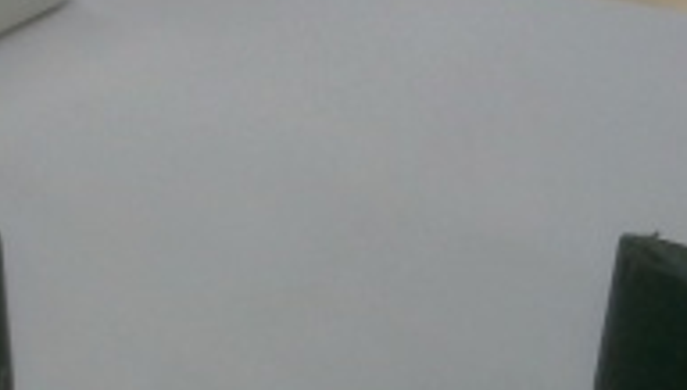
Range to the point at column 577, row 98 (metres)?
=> About 0.342 metres
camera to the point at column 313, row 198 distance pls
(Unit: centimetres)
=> About 29.1 centimetres
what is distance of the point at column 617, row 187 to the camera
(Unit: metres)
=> About 0.292 metres
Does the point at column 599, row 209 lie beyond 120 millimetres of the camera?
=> Yes
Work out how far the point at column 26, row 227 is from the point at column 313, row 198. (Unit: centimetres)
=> About 10.8 centimetres
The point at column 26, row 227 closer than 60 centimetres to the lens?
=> Yes
